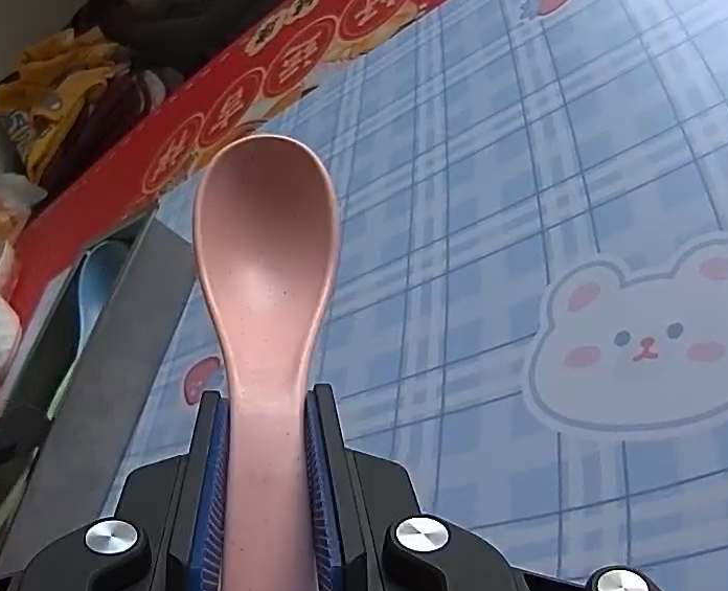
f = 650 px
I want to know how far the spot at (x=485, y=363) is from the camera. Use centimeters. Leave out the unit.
17.5
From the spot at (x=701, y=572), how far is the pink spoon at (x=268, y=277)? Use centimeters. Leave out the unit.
11.4
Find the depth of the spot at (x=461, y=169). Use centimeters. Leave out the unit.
22.8
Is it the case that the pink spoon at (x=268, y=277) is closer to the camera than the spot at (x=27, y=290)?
yes
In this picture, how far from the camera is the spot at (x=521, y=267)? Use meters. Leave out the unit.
0.185
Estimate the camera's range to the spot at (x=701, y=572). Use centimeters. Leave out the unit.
10.6
